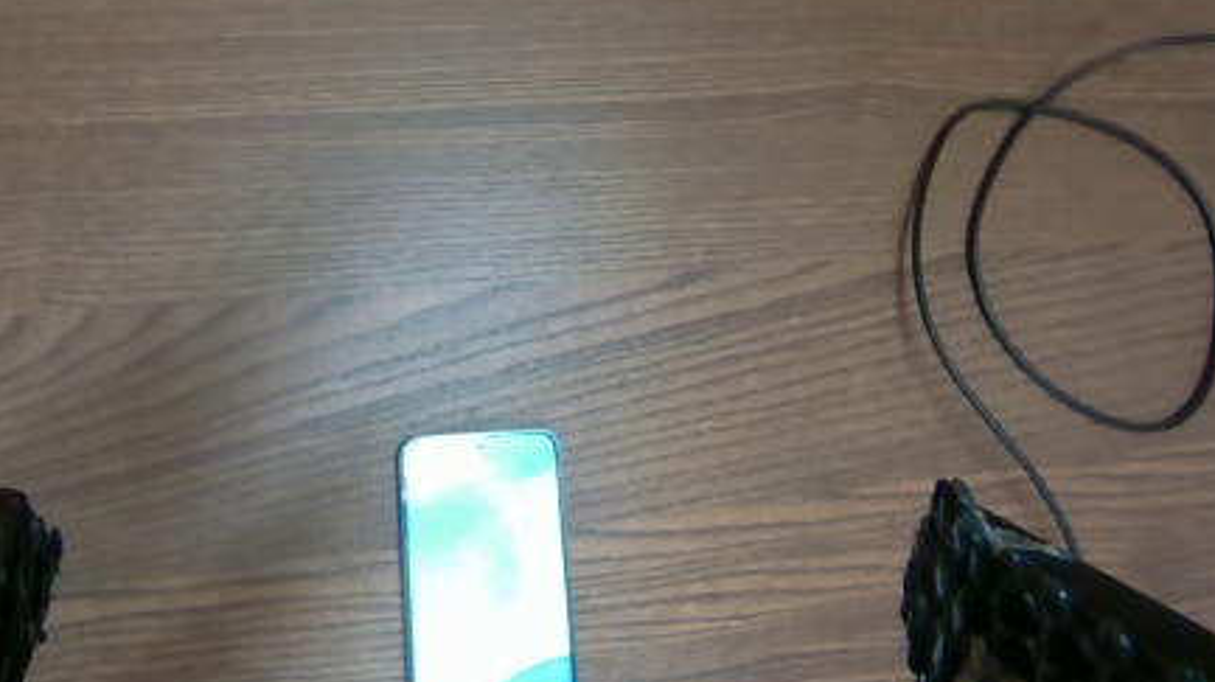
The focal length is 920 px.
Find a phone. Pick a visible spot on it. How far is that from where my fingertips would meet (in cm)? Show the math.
Where the fingertips would meet: pixel (480, 544), depth ≈ 9.5 cm
Phone: pixel (484, 551), depth ≈ 42.3 cm
Forward = object depth − fingertip depth = 42.3 − 9.5 = 32.8 cm
Right of the fingertips ≈ -0.2 cm
Down from the fingertips ≈ 12.0 cm
Total distance = √(forward² + right² + down²) = √(32.8² + (-0.2)² + 12.0²) = 34.9 cm
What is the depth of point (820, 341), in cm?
48.7
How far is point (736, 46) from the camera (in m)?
0.519
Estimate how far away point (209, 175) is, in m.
0.444
